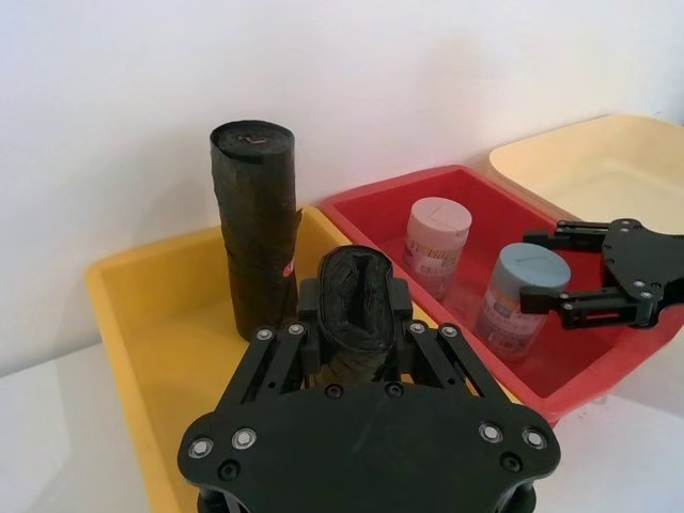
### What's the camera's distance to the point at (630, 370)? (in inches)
Estimated at 10.2 inches.

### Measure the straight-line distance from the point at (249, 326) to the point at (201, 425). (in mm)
I'd say 227 millimeters.

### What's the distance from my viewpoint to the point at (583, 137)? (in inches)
It's about 23.5 inches away.

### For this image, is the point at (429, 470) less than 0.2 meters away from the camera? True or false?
True.

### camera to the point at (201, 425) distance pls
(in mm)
Its depth is about 103 millimeters.

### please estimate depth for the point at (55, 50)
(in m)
It's about 0.218 meters away.

